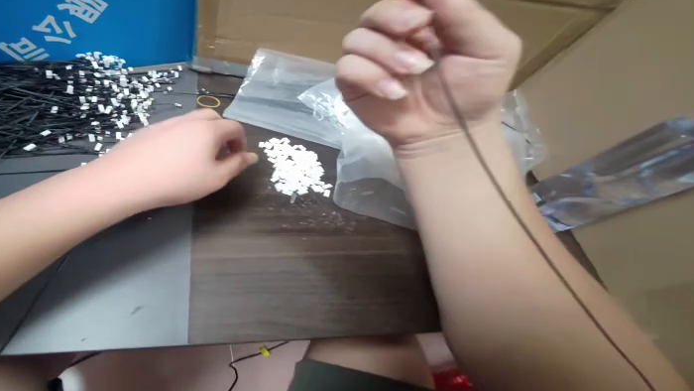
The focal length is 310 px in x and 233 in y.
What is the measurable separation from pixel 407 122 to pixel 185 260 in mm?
214

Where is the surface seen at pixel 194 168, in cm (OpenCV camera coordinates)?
(-9.9, -2.2, 19.0)

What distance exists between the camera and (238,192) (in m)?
0.302

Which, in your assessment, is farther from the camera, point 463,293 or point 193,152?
point 463,293

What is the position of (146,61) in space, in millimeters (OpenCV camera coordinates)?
(-292, -267, 383)

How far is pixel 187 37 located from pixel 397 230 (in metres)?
0.418

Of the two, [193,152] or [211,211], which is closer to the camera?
[193,152]

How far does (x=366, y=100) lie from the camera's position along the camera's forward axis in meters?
0.221

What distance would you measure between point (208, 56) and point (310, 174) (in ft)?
0.894

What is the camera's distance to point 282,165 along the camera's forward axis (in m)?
0.343

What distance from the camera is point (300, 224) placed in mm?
308

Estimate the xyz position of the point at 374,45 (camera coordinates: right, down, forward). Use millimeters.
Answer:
(15, -108, 175)

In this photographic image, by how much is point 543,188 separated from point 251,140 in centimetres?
29.8

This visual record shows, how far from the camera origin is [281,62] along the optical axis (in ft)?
1.313

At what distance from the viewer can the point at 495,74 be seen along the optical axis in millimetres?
197

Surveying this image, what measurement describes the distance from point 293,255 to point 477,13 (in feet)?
0.786

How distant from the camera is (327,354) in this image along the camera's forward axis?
39.1 centimetres

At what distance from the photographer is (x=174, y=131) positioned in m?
0.188

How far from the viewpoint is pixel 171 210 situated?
259 mm

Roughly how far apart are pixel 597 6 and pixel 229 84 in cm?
42.1
